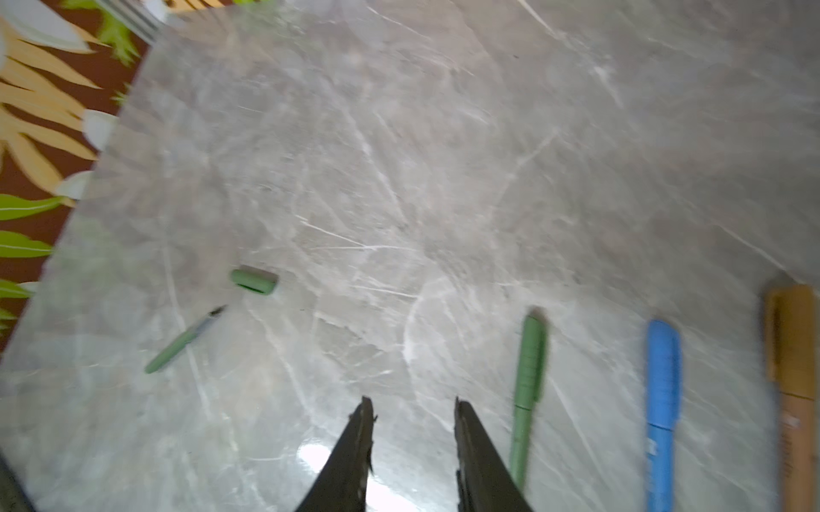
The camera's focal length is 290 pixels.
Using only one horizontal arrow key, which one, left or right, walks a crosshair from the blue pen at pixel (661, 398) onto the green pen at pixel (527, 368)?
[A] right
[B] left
B
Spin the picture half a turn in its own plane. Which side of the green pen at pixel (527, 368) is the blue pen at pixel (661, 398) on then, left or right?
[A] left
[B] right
A
